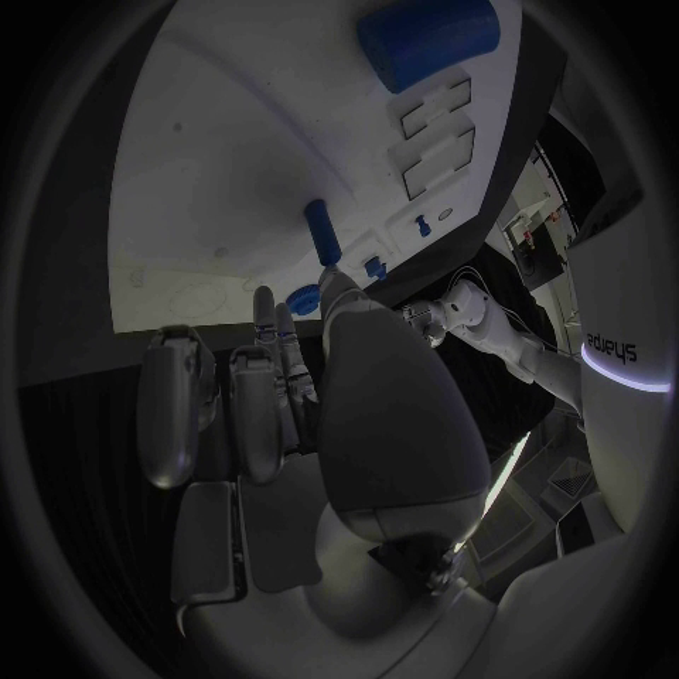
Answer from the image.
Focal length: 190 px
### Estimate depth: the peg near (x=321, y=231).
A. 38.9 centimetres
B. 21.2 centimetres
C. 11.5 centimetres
C

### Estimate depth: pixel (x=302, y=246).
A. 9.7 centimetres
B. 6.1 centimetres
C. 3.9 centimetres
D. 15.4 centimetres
D

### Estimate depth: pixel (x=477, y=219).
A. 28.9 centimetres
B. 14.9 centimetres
A

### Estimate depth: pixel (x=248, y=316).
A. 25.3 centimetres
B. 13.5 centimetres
A

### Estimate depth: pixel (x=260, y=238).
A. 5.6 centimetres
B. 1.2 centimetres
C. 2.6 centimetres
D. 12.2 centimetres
D

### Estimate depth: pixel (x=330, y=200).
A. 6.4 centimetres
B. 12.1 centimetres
B

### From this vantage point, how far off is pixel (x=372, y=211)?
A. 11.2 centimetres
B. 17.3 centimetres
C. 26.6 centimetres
B

